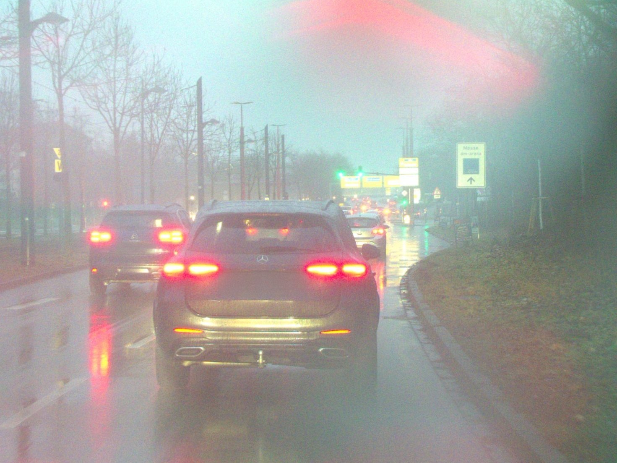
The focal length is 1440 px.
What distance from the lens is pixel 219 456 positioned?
10.9m

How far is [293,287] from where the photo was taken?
10980 mm

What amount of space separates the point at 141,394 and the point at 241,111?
2266 millimetres

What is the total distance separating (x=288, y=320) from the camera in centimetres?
1098

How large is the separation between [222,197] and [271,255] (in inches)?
22.9

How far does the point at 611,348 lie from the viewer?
567 inches

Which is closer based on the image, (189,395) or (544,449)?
(544,449)

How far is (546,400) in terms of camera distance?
10730 millimetres

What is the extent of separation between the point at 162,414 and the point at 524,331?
23.4 feet

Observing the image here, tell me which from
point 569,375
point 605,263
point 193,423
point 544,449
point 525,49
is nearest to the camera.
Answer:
point 544,449

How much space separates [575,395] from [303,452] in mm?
2107

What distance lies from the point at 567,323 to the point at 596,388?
6.53 metres

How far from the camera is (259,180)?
11.1m

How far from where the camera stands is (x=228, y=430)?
10918mm

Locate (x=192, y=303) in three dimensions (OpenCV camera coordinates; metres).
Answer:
(-0.88, 0.54, 10.97)

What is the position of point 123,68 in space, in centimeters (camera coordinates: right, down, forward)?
(-600, -527, 4656)

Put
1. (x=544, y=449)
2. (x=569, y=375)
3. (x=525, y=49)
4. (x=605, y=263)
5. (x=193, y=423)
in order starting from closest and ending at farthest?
(x=544, y=449), (x=193, y=423), (x=569, y=375), (x=605, y=263), (x=525, y=49)

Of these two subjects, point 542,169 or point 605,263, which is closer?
point 605,263

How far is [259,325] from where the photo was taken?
11.0 m

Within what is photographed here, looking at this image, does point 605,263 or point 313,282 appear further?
point 605,263

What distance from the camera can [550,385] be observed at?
11893mm

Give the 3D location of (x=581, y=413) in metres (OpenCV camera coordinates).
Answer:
(1.87, 1.24, 9.89)

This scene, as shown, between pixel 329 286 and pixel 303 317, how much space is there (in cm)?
32
